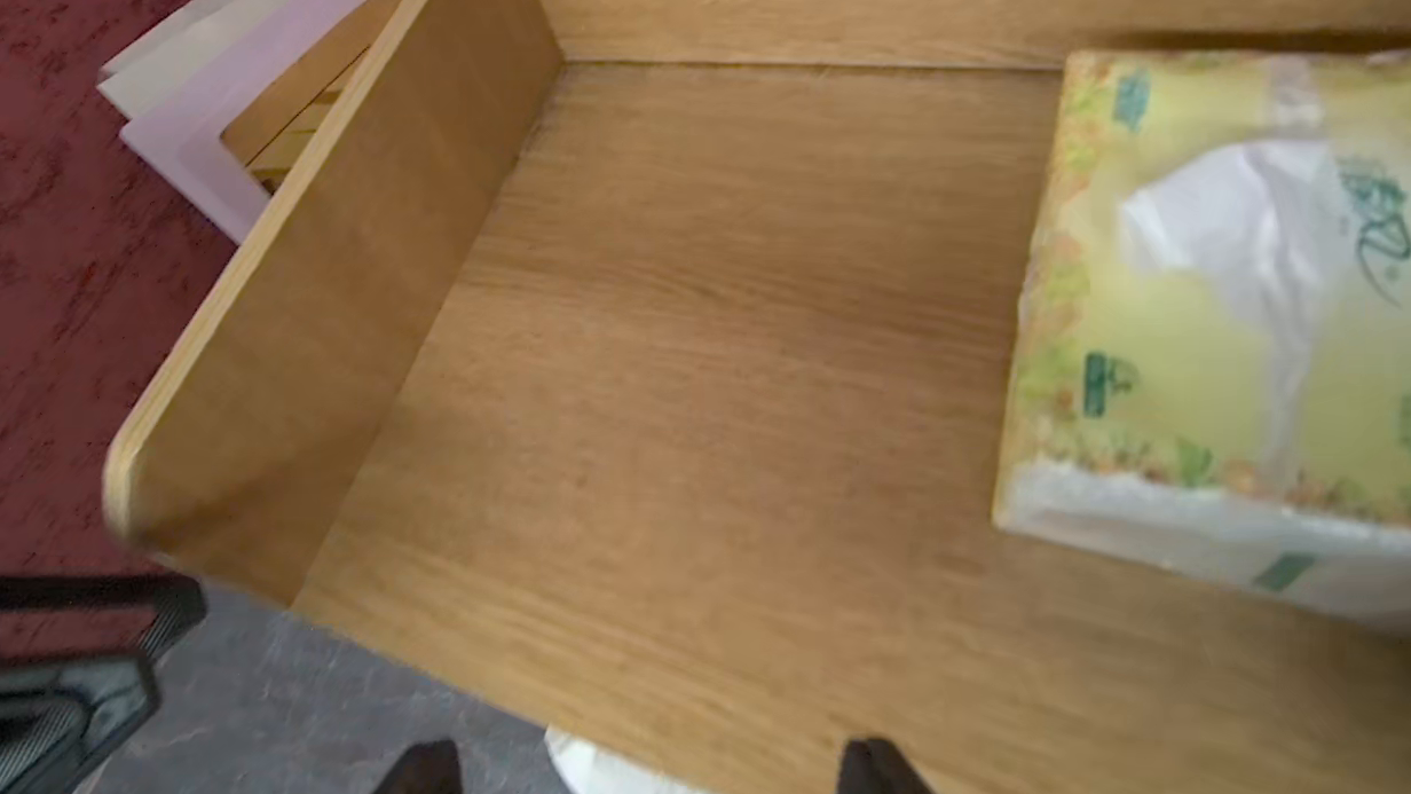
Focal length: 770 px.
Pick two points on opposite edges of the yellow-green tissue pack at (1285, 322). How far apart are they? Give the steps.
Actual size ≈ 12.5 cm
Edge pixels: (1282, 54), (1290, 601)
Size in pixels = sqrt((1290 - 1282)^2 + (601 - 54)^2) = 547 px
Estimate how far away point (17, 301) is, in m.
0.58
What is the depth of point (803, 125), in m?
0.30
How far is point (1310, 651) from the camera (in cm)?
17.8
